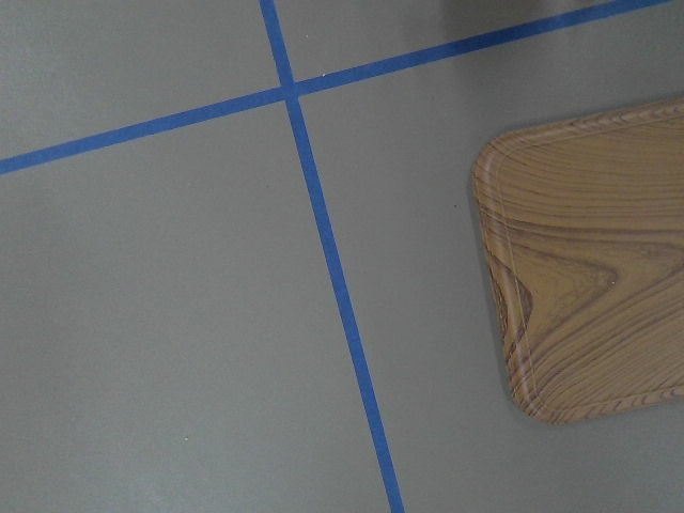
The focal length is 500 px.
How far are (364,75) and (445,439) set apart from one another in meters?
0.280

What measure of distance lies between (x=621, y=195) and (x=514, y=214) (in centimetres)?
7.7

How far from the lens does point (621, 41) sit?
14.04 inches

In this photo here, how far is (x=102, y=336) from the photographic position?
373mm

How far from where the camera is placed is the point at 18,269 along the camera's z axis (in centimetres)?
36.9

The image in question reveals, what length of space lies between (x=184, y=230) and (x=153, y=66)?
0.119 m

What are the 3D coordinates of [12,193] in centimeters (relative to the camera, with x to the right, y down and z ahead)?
(-24.3, -4.8, 36.4)

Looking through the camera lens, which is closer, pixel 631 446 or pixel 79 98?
pixel 79 98

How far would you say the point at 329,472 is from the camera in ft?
1.258

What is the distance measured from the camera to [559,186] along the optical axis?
1.151ft

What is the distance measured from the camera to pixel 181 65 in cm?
35.7

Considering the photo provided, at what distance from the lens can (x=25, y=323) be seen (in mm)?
372

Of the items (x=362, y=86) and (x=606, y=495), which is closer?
(x=362, y=86)

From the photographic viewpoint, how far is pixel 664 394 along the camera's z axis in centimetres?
36.4

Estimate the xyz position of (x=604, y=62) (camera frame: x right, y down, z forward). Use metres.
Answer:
(0.190, -0.142, 0.358)

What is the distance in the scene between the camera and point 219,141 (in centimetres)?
36.2

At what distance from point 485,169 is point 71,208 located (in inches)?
11.93

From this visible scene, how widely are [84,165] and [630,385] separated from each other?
16.96 inches

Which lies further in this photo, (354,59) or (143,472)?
(143,472)

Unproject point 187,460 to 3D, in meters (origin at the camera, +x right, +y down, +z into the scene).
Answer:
(-0.119, 0.155, 0.382)

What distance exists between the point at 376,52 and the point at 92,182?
0.227 meters
